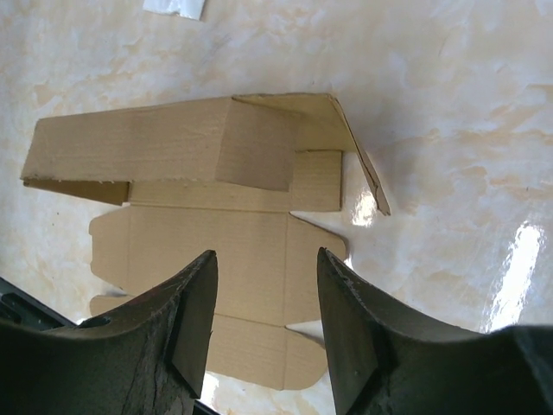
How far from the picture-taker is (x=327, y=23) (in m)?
0.251

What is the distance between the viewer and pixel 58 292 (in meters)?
0.389

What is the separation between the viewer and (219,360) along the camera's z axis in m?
0.291

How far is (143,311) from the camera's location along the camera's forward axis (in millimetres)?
81

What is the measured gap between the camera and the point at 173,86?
314mm

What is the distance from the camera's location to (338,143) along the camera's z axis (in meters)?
0.231

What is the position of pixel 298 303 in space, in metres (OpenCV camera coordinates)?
(0.017, 0.072, 0.261)

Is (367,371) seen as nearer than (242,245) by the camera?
Yes

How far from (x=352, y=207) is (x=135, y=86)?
0.246 meters

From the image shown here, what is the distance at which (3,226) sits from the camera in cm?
43.6

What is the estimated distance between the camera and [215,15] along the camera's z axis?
0.293 m

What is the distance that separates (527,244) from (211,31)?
0.948 ft

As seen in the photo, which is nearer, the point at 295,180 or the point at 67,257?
the point at 295,180

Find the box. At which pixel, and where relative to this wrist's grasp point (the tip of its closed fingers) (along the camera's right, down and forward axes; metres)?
(207, 225), offset (-0.056, -0.007, 0.148)

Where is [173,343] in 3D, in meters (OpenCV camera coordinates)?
(-0.024, 0.031, 0.079)

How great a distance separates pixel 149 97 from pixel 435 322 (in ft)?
1.067

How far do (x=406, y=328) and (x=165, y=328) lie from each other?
0.051m

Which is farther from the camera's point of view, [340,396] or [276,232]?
[276,232]
